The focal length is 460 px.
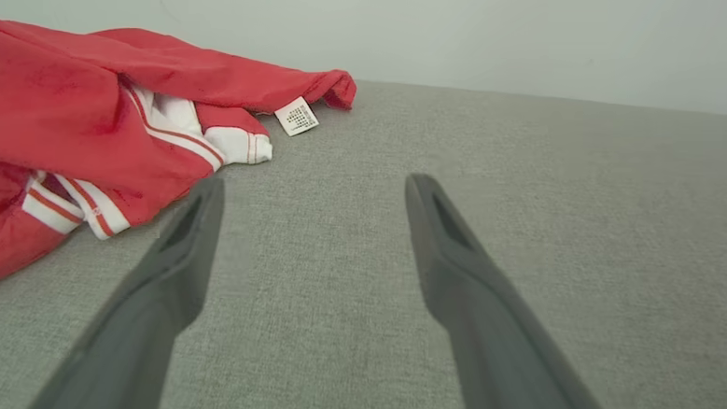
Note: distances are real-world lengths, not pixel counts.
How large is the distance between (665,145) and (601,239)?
0.169 metres

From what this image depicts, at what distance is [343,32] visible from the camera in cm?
59.7

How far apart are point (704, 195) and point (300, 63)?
477mm

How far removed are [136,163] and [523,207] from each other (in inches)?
9.25

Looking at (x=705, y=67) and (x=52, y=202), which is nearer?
(x=52, y=202)

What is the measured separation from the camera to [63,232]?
0.229m

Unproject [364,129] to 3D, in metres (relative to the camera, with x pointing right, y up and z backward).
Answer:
(0.000, 0.061, -0.359)

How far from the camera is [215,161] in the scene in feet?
0.935

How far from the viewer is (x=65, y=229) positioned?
0.229m

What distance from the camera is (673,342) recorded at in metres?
0.228

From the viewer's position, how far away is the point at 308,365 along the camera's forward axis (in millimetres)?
201

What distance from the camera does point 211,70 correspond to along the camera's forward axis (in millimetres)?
342

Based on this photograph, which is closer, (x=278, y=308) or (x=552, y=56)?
(x=278, y=308)

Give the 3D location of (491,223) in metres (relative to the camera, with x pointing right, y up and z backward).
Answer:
(0.075, -0.011, -0.277)

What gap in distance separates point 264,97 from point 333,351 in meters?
0.216

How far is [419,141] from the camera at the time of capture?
350mm

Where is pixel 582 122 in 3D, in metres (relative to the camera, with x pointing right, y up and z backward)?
(0.191, 0.073, -0.411)

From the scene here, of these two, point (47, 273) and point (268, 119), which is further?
point (268, 119)

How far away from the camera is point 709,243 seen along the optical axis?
0.284 metres

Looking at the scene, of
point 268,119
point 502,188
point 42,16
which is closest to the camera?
point 502,188

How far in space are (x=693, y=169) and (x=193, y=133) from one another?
1.209ft

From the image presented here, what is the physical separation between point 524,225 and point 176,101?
250 mm

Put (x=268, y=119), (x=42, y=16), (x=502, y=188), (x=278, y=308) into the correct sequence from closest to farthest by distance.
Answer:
(x=278, y=308) → (x=502, y=188) → (x=268, y=119) → (x=42, y=16)
